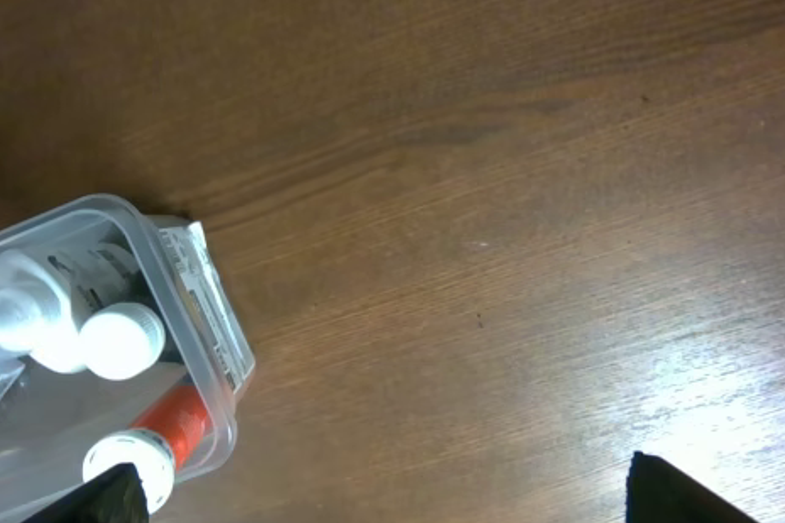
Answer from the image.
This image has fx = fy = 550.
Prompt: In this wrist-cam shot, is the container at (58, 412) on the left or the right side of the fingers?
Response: Left.

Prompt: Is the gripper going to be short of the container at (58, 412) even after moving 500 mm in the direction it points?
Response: No.

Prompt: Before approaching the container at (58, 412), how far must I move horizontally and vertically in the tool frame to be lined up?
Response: 201 mm left; 148 mm down.

